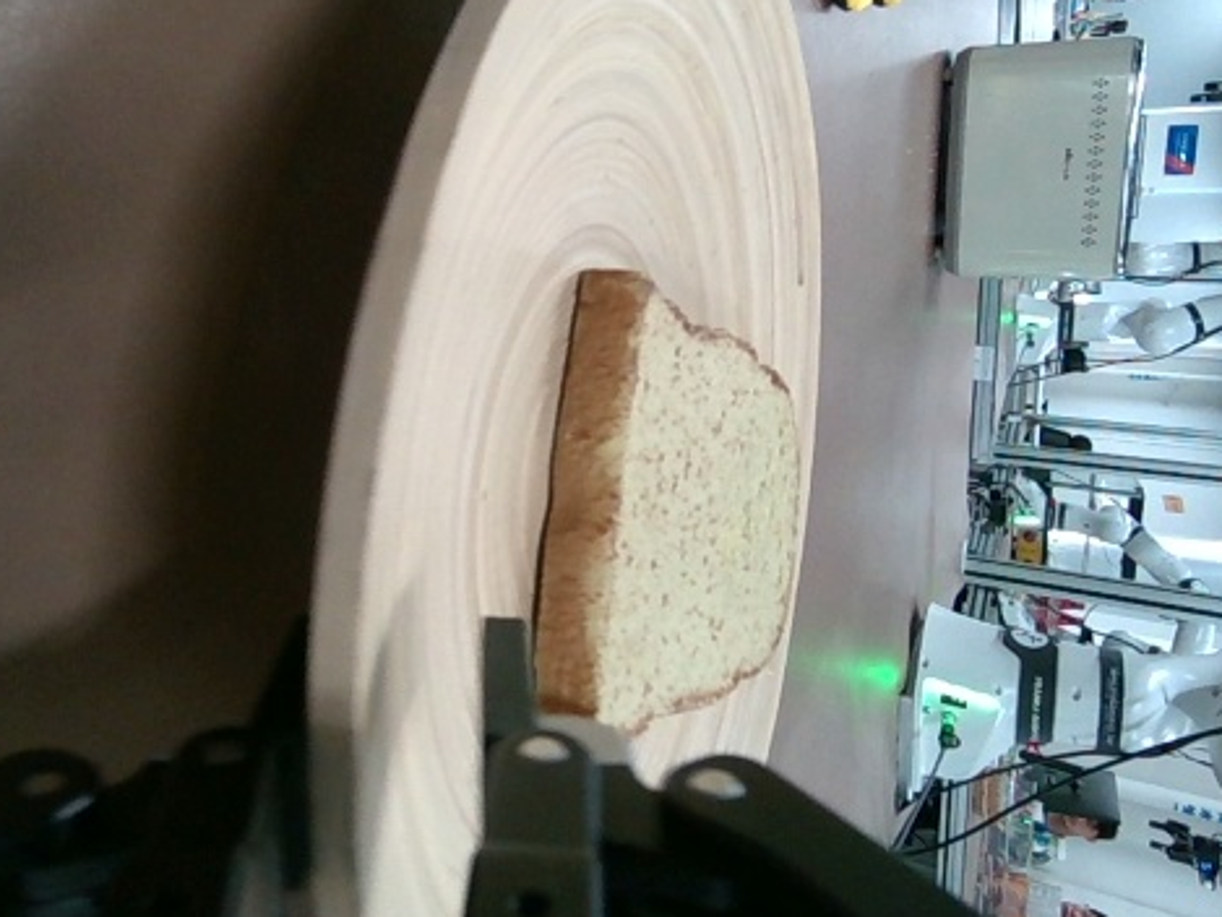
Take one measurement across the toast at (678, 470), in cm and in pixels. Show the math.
True size ~ 10.7 cm
Opposite edges: (647, 727), (697, 326)
Size in pixels = sqrt((697 - 647)**2 + (727 - 326)**2) = 404 px
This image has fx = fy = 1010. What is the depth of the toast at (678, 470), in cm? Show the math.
Depth = focal length * true size / size in pixels = 1010 * 10.7 / 404 = 26.8 cm
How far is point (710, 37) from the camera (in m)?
0.28
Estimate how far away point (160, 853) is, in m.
0.09
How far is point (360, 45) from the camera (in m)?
0.20
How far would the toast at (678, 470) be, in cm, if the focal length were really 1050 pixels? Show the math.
Depth = focal length * true size / size in pixels = 1050 * 10.7 / 404 = 27.8 cm
